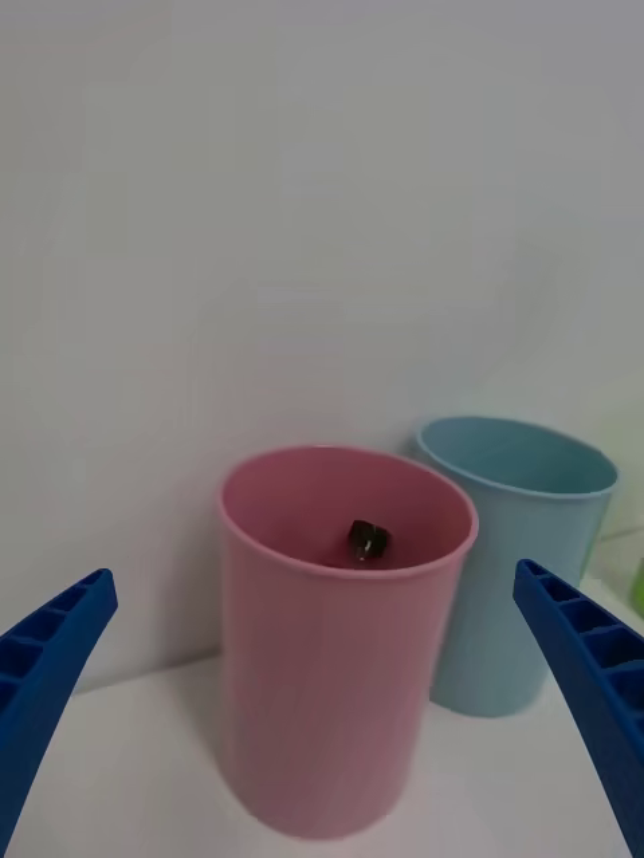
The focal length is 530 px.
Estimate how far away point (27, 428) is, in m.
0.350
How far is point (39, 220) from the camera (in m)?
0.313
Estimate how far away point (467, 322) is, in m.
0.483
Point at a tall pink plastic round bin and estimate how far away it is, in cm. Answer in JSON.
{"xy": [346, 644], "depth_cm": 28.4}
